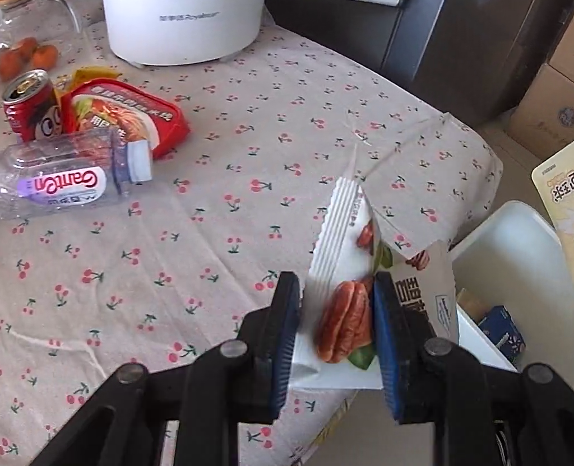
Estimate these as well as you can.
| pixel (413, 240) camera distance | 26.6cm |
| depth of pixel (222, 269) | 23.7cm |
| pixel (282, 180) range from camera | 29.0cm |
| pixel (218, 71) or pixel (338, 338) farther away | pixel (218, 71) |
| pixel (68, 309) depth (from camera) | 20.1cm |
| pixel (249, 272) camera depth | 23.8cm |
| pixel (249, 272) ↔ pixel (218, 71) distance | 26.6cm |
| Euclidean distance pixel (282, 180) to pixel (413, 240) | 12.0cm |
